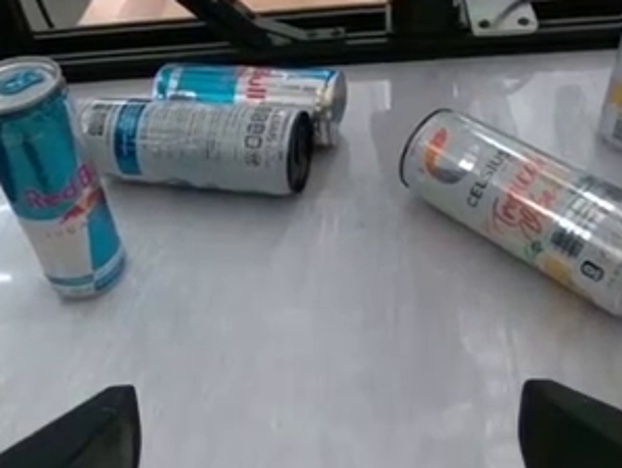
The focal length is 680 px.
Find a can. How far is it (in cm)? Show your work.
Position in the image: (556, 216)
Endpoints: (518, 255), (565, 164)
Span in pixels = sqrt((565 - 518)^2 + (255 - 164)^2) = 102 px
Physical span: about 5.3 cm
Depth = focal length * physical span / span in pixels = 680 * 5.3 / 102 = 35.3 cm
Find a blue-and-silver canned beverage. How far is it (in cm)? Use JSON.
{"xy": [247, 84], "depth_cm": 46.3}
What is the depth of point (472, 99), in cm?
51.3
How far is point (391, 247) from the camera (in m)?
0.418
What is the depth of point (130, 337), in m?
0.398
